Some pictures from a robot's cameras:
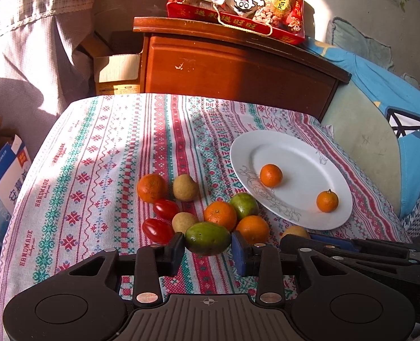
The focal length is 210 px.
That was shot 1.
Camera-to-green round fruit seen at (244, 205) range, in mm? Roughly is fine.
209 mm
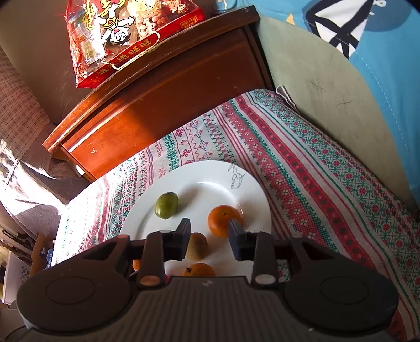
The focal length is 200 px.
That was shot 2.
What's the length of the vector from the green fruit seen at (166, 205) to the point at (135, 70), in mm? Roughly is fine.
217 mm
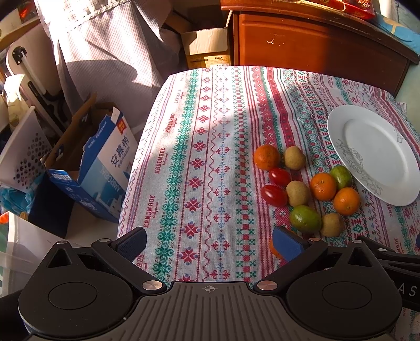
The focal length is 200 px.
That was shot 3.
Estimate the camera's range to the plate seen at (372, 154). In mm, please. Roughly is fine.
229 mm
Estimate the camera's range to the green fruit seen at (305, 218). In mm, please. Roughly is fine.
175 mm
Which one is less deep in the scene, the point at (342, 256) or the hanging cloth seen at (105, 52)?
the point at (342, 256)
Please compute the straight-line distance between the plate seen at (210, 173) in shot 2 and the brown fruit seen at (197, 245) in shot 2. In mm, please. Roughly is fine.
102 mm
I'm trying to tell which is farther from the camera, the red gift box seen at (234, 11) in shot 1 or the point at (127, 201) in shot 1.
the red gift box seen at (234, 11) in shot 1
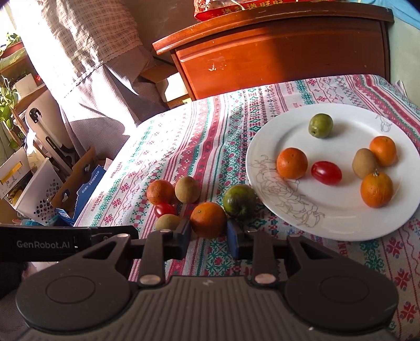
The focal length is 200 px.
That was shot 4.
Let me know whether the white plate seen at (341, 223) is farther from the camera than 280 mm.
no
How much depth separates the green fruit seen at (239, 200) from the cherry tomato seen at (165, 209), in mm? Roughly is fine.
44 mm
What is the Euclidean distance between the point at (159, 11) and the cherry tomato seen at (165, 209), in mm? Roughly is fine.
805 mm
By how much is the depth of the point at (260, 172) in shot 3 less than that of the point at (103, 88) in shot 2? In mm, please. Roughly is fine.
38 mm
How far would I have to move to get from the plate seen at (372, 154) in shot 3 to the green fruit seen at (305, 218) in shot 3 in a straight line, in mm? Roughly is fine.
188 mm
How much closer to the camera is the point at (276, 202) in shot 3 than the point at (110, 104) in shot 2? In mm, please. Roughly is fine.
107 mm
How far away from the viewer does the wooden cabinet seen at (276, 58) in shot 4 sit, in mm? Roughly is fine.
297 mm
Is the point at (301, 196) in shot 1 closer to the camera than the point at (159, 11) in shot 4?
yes
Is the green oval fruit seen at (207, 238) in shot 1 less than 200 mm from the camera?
yes
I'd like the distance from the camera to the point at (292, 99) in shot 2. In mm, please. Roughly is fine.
288 mm
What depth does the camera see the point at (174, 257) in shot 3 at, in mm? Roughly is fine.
184 mm
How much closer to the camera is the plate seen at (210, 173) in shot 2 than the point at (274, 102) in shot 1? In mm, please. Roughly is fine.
201 mm
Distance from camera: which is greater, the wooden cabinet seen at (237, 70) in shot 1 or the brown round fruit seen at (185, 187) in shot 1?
the wooden cabinet
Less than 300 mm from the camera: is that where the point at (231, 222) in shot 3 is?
yes
